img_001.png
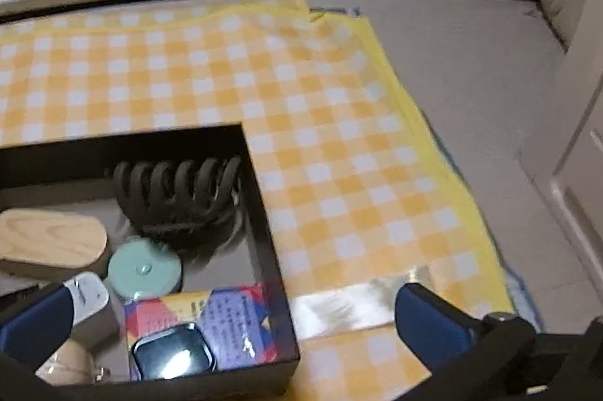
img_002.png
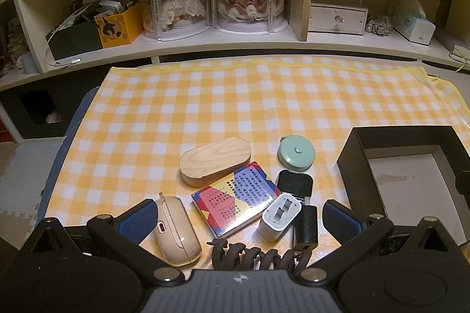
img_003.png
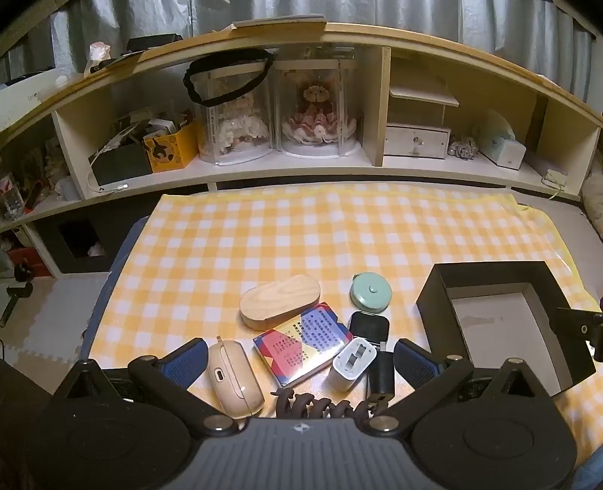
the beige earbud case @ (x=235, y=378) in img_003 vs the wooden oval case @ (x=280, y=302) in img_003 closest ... the beige earbud case
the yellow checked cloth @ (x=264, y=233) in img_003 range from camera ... 39.4cm
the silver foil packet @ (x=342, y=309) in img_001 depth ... 32.0cm
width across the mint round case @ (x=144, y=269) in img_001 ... 5.1cm
